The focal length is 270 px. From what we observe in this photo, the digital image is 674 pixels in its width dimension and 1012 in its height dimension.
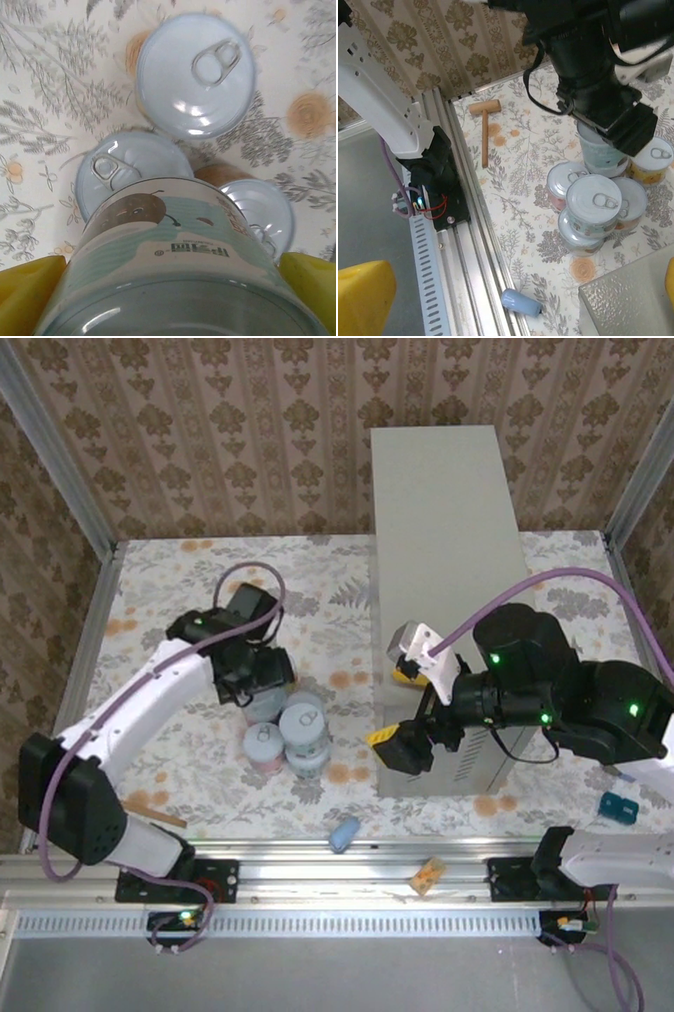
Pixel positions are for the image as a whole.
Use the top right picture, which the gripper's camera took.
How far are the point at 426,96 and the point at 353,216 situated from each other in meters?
0.35

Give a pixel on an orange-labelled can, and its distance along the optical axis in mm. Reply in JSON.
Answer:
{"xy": [651, 157], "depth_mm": 445}

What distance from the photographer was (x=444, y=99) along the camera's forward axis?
2.513 feet

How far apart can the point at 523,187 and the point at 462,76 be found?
401 millimetres

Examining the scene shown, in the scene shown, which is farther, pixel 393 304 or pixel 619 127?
pixel 393 304

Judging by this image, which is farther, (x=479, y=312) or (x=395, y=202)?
(x=395, y=202)

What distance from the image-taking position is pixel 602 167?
1.302 feet

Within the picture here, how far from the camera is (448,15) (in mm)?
630

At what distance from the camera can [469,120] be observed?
671 mm

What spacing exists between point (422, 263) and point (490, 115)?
1.170ft

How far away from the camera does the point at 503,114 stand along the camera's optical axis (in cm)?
65.9

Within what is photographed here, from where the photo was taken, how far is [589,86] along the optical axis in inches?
10.77

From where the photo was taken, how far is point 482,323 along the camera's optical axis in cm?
42.5

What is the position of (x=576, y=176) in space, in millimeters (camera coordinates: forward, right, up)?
(454, 120, -14)

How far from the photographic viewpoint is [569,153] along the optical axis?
1.829ft

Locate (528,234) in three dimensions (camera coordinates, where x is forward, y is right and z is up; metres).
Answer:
(0.485, 0.041, -0.119)

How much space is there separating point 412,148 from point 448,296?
0.25 meters

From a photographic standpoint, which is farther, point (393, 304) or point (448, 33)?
point (448, 33)

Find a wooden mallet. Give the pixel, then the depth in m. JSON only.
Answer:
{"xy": [484, 119], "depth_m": 0.646}
